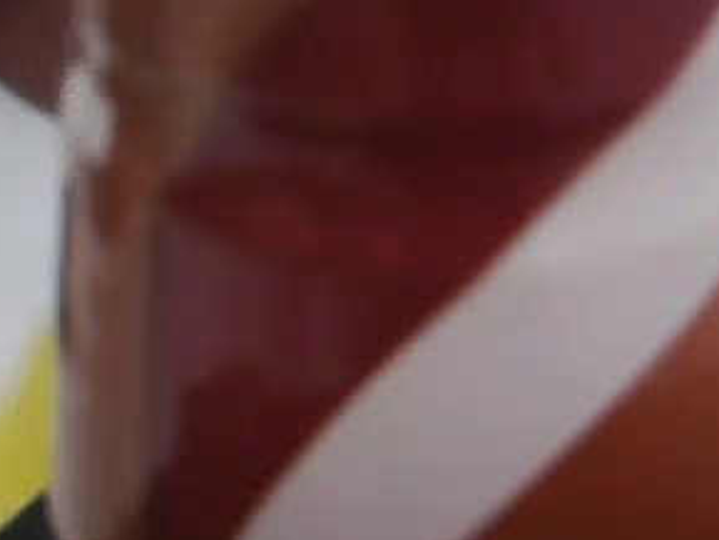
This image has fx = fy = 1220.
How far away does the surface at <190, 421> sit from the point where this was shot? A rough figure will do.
The camera is 7 centimeters from the surface at <190, 421>.
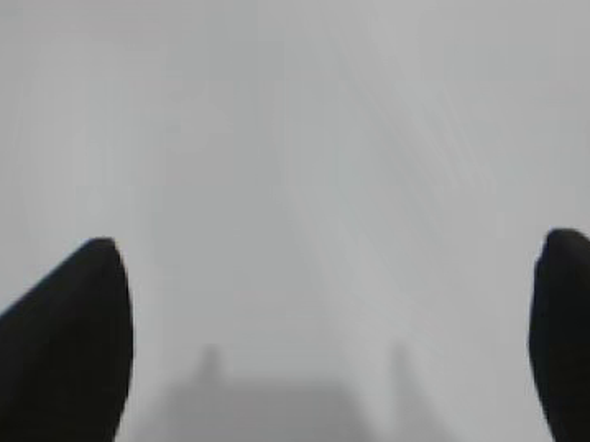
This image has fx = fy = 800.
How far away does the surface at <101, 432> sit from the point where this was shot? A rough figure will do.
The camera is 11 centimeters from the surface at <101, 432>.
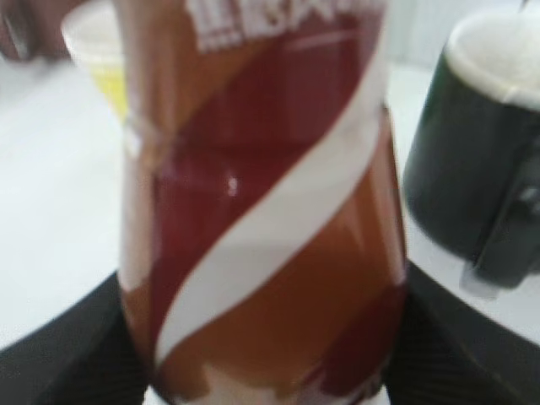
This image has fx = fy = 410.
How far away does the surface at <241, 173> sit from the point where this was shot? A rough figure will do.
The camera is 6 centimeters from the surface at <241, 173>.
